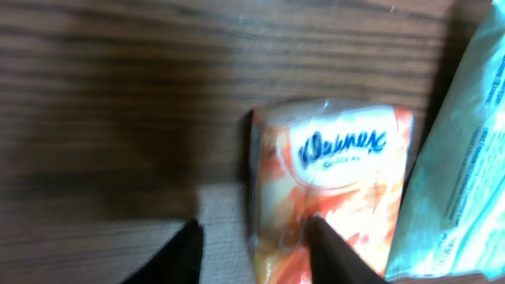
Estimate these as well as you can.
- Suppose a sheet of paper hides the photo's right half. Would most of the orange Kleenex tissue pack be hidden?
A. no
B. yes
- B.
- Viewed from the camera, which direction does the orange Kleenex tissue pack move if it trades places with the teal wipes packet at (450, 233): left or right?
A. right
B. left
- A.
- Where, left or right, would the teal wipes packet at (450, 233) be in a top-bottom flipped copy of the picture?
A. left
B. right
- B.
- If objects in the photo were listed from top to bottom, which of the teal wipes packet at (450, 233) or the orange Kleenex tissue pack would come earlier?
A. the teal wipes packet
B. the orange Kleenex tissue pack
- B.
